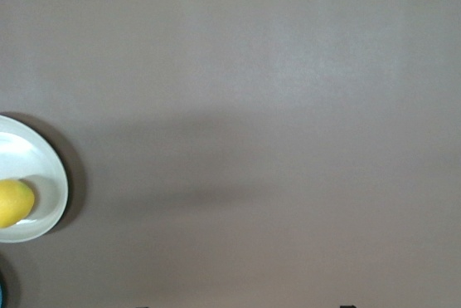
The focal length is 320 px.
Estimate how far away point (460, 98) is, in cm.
50.5
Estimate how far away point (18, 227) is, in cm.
51.9
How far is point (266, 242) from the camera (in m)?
0.558
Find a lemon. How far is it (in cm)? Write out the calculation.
Pixel: (12, 203)
Opposite edges: (17, 180), (17, 222)
Apparent size = 222 - 180 = 42 px
Real size ≈ 6.3 cm
Depth = focal length × real size / apparent size = 320 × 6.3 / 42 = 48.0 cm
